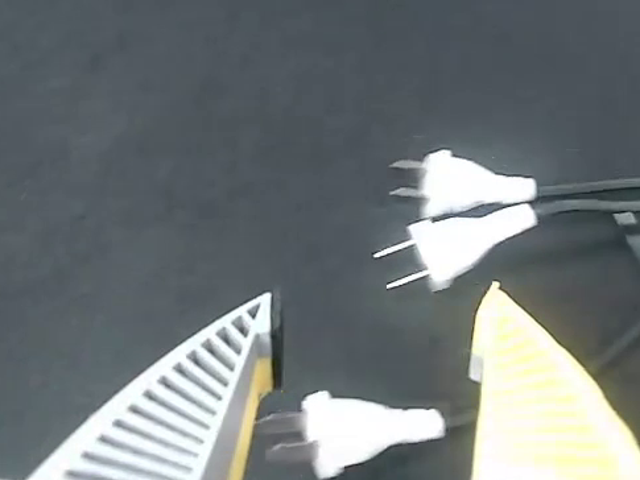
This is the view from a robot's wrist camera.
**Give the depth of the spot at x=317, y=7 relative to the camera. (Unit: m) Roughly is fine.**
0.27 m

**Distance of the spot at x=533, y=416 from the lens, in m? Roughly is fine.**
0.09 m

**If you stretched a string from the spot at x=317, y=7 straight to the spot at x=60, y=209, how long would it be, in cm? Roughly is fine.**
14 cm

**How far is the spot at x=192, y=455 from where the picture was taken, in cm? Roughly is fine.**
8 cm

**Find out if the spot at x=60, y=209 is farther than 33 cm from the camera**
no

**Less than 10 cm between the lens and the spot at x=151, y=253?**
no

